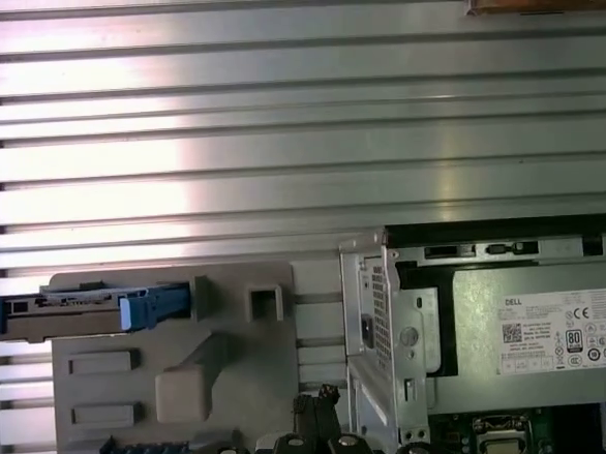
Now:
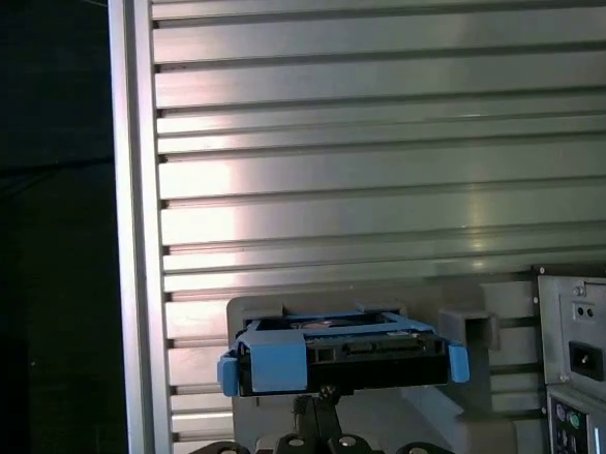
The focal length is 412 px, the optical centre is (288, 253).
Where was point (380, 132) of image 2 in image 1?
[197, 119]
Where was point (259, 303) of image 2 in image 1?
[78, 279]
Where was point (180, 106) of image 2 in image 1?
[12, 95]
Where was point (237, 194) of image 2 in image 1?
[63, 178]
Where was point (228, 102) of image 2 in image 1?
[56, 92]
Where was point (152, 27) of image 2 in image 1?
out of view
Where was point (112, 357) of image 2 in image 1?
hidden
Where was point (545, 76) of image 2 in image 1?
[355, 66]
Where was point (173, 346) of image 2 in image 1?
hidden
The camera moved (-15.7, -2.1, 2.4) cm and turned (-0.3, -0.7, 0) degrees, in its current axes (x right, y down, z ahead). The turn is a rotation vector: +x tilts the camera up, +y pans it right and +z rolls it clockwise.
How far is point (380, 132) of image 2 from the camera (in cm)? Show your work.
Match in image 1: (197, 119)
Lens distortion: small
With the camera's turn undone = (197, 119) rotated by (0.3, 0.7, 0) degrees = (202, 117)
Parallax in x = 202 − 380 = -178 px
Pixels from centre = 202 − 288 = -86 px
Depth = (focal length × move right − pixels from centre × move ahead) ÷ parallax = (412 × (-15.7) − (-86) × 2.4) ÷ (-178) = (-6468.4 − (-206.4)) ÷ (-178) = -6262 ÷ (-178) = 35.2 cm
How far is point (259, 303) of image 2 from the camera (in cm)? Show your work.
Match in image 1: (78, 279)
Lens distortion: small
With the camera's turn undone = (78, 279) rotated by (0.3, 0.7, 0) degrees = (84, 277)
Parallax in x = 84 − 259 = -175 px
Pixels from centre = 84 − 288 = -204 px
Depth = (focal length × move right − pixels from centre × move ahead) ÷ parallax = (412 × (-15.7) − (-204) × 2.4) ÷ (-175) = (-6468.4 − (-489.6)) ÷ (-175) = -5978.8 ÷ (-175) = 34.2 cm
